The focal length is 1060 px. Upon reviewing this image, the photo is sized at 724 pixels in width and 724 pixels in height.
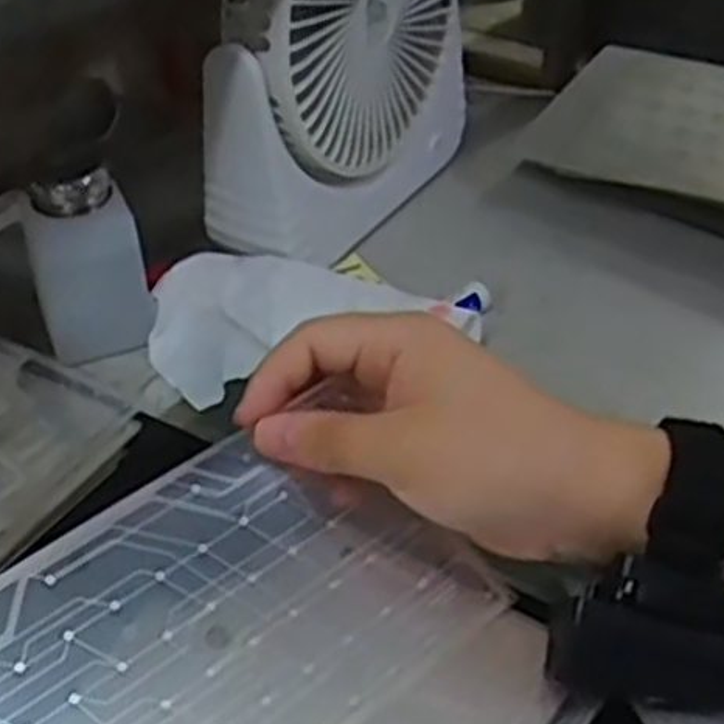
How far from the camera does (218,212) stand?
1.888 ft

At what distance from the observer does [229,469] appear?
0.395 meters

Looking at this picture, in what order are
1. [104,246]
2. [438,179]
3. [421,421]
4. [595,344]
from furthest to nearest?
[438,179] → [595,344] → [104,246] → [421,421]

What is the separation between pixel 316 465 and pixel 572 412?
0.094 metres

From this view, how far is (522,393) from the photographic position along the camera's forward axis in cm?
39.1

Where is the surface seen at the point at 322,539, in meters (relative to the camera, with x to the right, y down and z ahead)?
(-0.015, 0.067, 0.399)

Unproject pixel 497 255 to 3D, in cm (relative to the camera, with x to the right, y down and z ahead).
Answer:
(7.6, -6.0, 61.5)

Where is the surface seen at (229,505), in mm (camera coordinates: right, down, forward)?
(-49, 53, 392)

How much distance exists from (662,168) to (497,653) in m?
0.330

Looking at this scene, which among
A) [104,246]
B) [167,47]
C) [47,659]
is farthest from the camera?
[167,47]

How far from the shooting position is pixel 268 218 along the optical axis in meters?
0.561

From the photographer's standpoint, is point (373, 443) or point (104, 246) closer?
point (373, 443)

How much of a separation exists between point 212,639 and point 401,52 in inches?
14.38

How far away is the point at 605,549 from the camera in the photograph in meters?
0.382

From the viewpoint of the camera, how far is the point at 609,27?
82.7 cm

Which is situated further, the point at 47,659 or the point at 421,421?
the point at 421,421

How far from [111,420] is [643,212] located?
33.3 centimetres

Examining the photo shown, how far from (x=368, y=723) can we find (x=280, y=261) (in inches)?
10.47

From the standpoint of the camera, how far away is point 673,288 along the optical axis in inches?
23.56

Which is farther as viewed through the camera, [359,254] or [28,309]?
[359,254]

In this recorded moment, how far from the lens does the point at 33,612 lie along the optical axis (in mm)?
352

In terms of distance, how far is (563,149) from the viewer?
64.9 cm

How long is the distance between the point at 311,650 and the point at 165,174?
399 millimetres
